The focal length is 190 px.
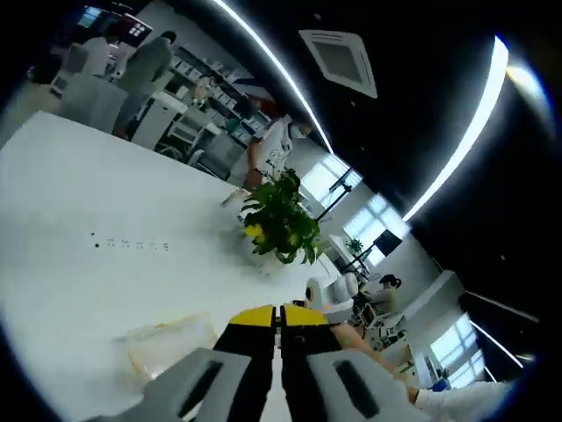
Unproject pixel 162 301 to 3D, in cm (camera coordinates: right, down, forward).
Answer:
(-25.5, 18.3, 32.3)

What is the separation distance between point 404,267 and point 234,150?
16.092 ft

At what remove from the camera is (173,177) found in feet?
2.442

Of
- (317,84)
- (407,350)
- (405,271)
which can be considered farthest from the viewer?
(405,271)

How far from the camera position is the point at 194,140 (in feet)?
8.560

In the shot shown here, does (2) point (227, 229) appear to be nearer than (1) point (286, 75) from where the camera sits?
Yes

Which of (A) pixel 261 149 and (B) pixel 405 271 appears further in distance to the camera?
(B) pixel 405 271

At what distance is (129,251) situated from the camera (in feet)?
1.098

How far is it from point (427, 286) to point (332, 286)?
542.0 cm

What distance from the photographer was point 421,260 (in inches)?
149.77

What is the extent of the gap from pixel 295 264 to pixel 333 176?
5172 mm

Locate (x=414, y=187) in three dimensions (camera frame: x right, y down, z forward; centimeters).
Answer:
(270.4, -61.1, 291.6)

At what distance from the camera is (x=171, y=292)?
1.183 feet

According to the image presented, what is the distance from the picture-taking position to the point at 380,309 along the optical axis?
221.5 centimetres

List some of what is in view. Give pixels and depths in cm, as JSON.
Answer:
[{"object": "container", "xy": [166, 343], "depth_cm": 25.3}, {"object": "potted plant", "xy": [281, 220], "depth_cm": 62.4}]

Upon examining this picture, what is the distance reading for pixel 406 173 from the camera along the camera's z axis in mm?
2850

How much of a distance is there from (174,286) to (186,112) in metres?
2.781

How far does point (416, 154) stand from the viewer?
2167 mm
